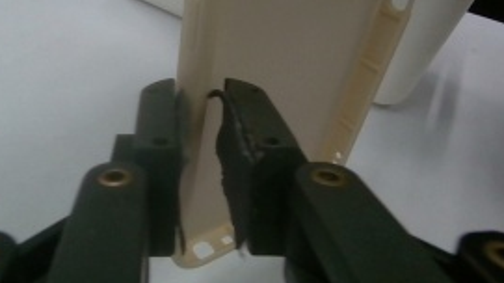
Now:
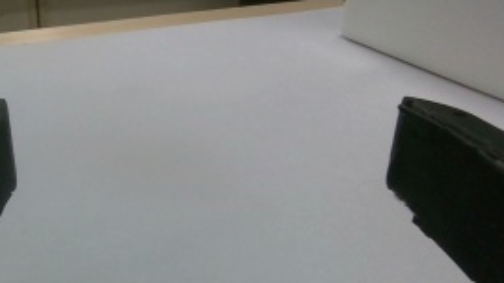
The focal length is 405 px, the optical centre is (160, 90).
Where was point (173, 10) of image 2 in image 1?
out of view
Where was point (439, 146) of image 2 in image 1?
on the gripper
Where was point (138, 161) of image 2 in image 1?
out of view
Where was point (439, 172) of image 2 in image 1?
on the gripper
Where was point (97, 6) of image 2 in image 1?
out of view
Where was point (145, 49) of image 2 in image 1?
out of view
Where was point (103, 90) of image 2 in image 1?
out of view
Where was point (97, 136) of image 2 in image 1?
out of view
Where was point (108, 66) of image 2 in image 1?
out of view
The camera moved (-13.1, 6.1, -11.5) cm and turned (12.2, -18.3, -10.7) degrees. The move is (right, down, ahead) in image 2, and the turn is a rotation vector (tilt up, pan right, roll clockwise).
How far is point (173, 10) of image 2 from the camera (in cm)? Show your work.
Match in image 1: out of view, so can't triangulate
Depth ≈ 181.6 cm
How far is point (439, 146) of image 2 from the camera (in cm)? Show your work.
Match in image 1: it moves with the camera, so can't triangulate
Depth ≈ 7.9 cm
